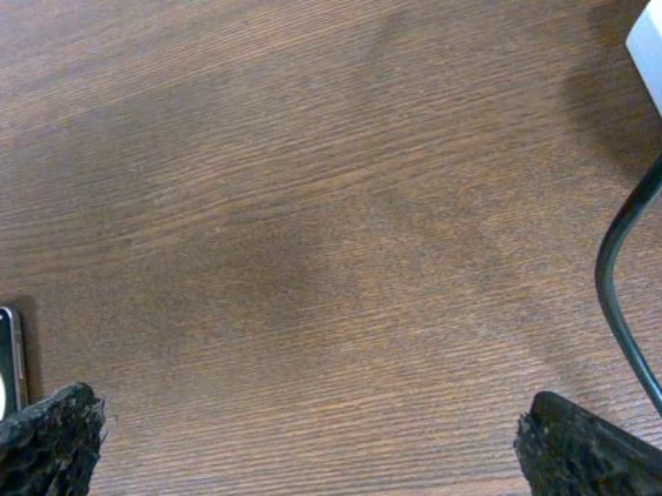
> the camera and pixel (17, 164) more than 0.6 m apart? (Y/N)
N
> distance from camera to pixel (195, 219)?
0.245 m
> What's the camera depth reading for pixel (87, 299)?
0.244 m
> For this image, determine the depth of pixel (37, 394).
0.233 m
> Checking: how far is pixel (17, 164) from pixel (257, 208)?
0.170 m
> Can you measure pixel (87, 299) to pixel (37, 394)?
0.056 m
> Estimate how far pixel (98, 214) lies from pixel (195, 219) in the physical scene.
0.063 m
